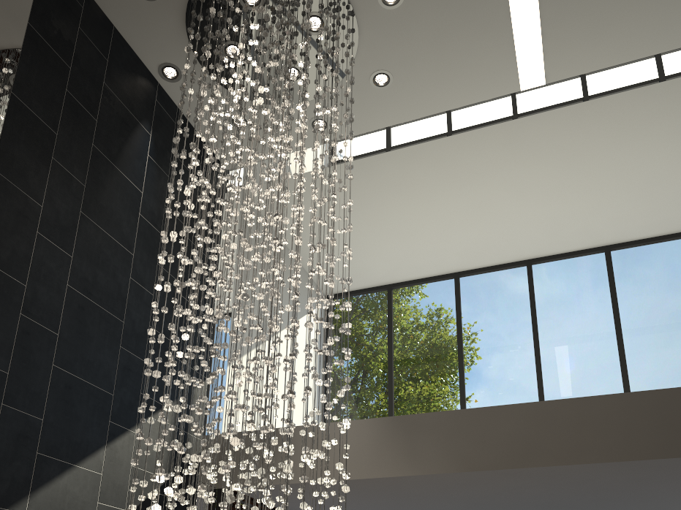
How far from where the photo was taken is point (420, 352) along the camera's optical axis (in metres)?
7.71

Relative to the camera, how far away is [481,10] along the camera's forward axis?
17.0 feet

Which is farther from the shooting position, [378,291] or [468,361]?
[378,291]

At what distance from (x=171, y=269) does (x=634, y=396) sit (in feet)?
12.0

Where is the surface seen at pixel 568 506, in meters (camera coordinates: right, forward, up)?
(2.13, 5.51, -2.29)

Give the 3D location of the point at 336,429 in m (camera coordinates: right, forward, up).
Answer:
(-0.03, 5.03, -1.41)

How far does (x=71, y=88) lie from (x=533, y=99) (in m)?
3.65

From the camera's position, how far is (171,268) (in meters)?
5.26

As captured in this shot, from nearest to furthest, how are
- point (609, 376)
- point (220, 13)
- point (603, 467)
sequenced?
point (603, 467) < point (220, 13) < point (609, 376)

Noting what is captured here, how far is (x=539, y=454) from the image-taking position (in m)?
4.37

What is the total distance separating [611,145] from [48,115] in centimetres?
477

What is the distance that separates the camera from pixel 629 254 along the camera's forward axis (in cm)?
745

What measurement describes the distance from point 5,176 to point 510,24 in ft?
12.1

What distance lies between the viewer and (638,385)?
6606 millimetres

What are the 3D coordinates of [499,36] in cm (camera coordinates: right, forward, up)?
(120, 535, 159)

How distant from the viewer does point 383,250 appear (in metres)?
7.72

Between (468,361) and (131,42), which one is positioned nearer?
(131,42)

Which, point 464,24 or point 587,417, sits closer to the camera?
point 587,417

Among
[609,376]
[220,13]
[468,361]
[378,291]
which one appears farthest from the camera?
[378,291]

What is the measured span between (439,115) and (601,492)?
3527 millimetres

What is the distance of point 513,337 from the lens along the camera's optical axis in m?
7.39

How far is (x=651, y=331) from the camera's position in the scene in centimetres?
687

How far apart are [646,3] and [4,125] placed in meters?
4.41
